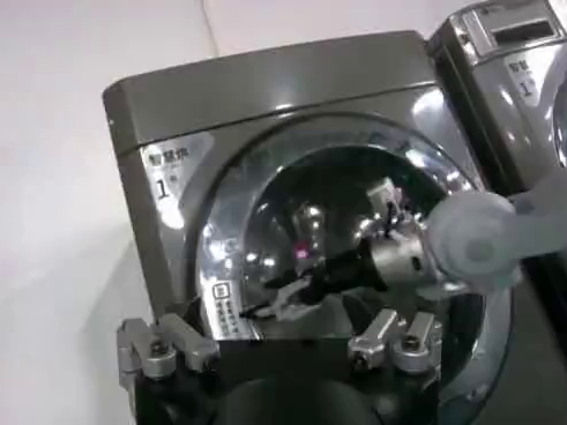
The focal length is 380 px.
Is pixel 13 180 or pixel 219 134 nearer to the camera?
pixel 219 134

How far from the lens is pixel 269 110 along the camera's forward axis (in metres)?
0.67

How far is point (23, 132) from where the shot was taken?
128.3cm

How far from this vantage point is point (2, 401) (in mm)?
1021

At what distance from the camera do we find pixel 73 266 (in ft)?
3.88

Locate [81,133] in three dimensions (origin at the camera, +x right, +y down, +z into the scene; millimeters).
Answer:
(-738, -289, 1333)

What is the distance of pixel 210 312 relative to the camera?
552 millimetres

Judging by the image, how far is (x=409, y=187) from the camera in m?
0.69

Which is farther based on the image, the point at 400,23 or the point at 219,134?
the point at 400,23

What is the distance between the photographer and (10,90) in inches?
51.88

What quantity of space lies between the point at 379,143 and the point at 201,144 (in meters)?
0.30

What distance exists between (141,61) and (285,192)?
118.7cm

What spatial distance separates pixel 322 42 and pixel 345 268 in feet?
1.60

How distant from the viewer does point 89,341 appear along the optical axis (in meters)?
1.13

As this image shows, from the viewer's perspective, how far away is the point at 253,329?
55.7cm

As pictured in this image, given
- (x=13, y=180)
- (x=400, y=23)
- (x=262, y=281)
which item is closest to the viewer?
(x=262, y=281)

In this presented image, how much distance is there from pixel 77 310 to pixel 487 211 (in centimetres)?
117.4

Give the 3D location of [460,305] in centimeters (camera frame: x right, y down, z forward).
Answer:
(29.3, 15.5, 65.7)

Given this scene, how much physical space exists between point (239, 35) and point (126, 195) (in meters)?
1.29

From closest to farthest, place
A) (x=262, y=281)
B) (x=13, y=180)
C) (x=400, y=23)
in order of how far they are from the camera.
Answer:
(x=262, y=281)
(x=13, y=180)
(x=400, y=23)

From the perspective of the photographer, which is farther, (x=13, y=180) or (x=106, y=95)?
(x=13, y=180)

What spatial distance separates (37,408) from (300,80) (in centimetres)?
114.3

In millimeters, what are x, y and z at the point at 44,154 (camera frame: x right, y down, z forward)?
(-843, -206, 1276)
